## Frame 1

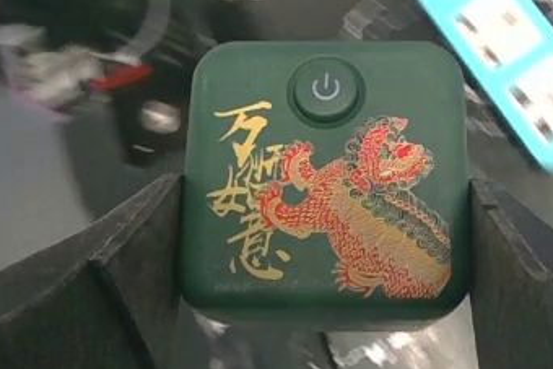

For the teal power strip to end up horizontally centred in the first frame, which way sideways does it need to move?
Left.
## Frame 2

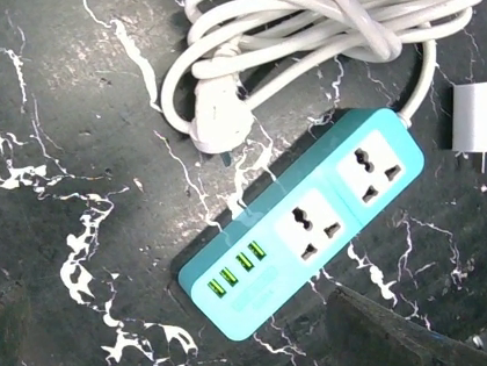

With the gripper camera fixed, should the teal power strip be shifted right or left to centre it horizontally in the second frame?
Left.
